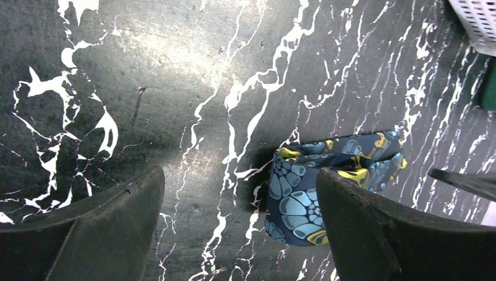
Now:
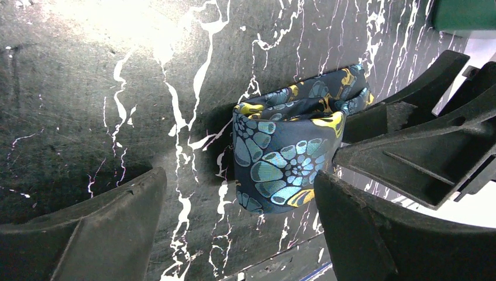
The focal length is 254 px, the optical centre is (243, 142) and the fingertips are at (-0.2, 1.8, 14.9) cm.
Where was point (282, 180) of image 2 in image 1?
[305, 216]
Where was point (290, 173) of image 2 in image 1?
[312, 212]
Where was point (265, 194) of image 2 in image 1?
[289, 226]
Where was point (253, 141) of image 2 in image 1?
[286, 179]
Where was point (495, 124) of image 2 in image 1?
out of view
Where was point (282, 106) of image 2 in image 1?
[317, 156]
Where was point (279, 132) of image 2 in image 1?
[308, 175]
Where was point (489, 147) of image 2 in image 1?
out of view
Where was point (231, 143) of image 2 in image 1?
[268, 179]
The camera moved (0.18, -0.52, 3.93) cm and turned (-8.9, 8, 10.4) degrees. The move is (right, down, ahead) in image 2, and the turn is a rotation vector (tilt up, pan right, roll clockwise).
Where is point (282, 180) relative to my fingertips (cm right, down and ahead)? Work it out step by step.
In image 1: (305, 216)
Lens distortion: small
With the camera's turn undone = (305, 216) rotated by (8.9, -8, -10.4) degrees = (275, 165)
Disparity in y = 165 − 180 = -15 px
Pixels from centre = 165 − 142 = 23 px
Depth = (focal length × move down − pixels from centre × move ahead) ÷ disparity = (254 × (-0.52) − 23 × 3.93) ÷ (-15) = (-132.08 − 90.39) ÷ (-15) = -222.47 ÷ (-15) = 14.8 cm
Right of the camera = (x − centre x) × depth ÷ focal length = (282 − 243) × 14.8 ÷ 254 = 2.3 cm
Down from the camera = (y − centre y) × depth ÷ focal length = (180 − 142) × 14.8 ÷ 254 = 2.2 cm
From the fingertips = (right, down, depth) − fingertips = (2.3, 2.2, 14.8) − (-0.2, 1.8, 14.9) = (2.5, 0.4, -0.1) cm
If I closed now, would that point be between the fingertips? maybe
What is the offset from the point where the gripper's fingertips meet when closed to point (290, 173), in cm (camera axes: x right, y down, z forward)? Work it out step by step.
In image 1: (312, 212)
Lens distortion: small
With the camera's turn undone = (312, 212) rotated by (8.9, -8, -10.4) degrees = (281, 160)
Disparity in y = 160 − 173 = -13 px
Pixels from centre = 160 − 142 = 18 px
Depth = (focal length × move down − pixels from centre × move ahead) ÷ disparity = (254 × (-0.52) − 18 × 3.93) ÷ (-13) = (-132.08 − 70.74) ÷ (-13) = -202.82 ÷ (-13) = 15.6 cm
Right of the camera = (x − centre x) × depth ÷ focal length = (290 − 243) × 15.6 ÷ 254 = 2.9 cm
Down from the camera = (y − centre y) × depth ÷ focal length = (173 − 142) × 15.6 ÷ 254 = 1.9 cm
From the fingertips = (right, down, depth) − fingertips = (2.9, 1.9, 15.6) − (-0.2, 1.8, 14.9) = (3.1, 0.1, 0.7) cm
If I closed now, would that point be between the fingertips? maybe
